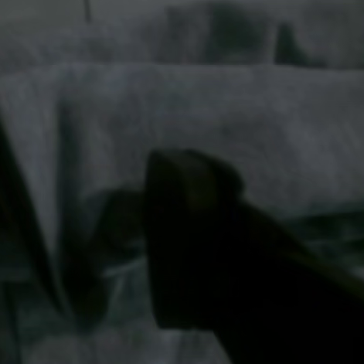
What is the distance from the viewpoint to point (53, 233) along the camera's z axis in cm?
12.0

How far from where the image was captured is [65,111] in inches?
4.94

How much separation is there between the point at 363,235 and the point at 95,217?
0.392 feet

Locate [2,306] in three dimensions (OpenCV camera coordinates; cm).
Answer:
(-5.6, 3.9, 12.2)

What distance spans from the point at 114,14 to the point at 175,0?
0.025 metres

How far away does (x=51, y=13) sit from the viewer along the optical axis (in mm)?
142

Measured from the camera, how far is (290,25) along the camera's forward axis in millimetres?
182

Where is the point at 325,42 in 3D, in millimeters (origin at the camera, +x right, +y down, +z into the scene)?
(54, -55, 190)

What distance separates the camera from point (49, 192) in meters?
0.120

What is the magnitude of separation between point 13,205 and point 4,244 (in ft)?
0.045

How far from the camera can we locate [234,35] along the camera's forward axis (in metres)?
0.171

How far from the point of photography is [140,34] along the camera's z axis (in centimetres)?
15.4

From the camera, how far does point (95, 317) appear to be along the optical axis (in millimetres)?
134

